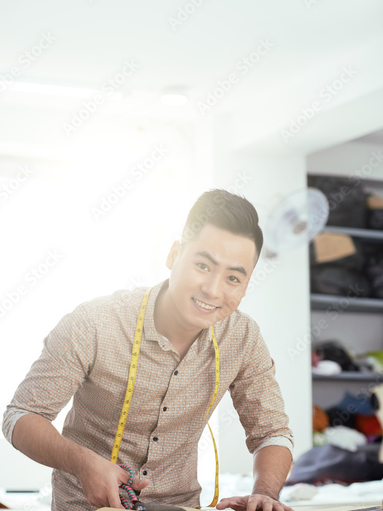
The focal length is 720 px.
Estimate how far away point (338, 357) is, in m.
5.344
